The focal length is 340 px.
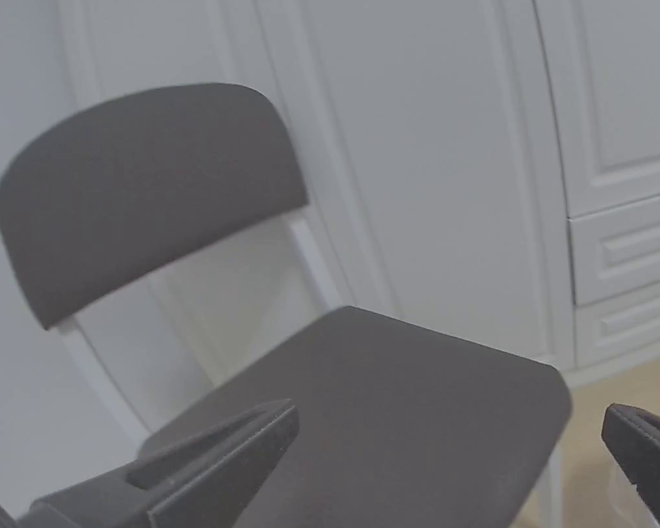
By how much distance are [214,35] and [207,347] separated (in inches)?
22.69

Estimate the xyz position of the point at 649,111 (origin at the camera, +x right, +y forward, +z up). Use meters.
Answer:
(0.503, 0.351, 0.258)

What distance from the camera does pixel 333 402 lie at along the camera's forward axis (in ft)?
1.110

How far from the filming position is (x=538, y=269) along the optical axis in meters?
0.515

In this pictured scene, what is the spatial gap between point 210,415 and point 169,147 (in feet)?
1.039

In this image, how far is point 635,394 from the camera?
1.691 feet

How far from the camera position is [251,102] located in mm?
447

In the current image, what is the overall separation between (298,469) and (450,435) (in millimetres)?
135

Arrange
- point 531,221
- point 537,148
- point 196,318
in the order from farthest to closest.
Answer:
point 196,318, point 531,221, point 537,148

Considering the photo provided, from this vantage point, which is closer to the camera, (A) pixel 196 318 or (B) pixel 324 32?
(B) pixel 324 32

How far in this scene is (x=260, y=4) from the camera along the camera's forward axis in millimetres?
435

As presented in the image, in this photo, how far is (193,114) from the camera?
16.36 inches

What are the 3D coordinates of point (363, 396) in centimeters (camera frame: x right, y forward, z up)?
(2.8, 32.9, -13.1)

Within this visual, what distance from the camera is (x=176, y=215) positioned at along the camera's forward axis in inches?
16.18

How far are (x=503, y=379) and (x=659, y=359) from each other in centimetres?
68.9

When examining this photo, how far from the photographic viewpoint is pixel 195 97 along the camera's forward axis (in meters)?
0.416

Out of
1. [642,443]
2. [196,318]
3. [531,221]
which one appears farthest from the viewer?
[196,318]

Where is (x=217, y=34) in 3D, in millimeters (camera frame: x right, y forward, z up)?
(-194, 466, 340)

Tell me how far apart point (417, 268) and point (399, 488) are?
1.277 ft

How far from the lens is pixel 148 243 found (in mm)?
397

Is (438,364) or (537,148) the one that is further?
(537,148)

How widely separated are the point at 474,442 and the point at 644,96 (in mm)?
581

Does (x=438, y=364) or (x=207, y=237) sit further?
(x=207, y=237)
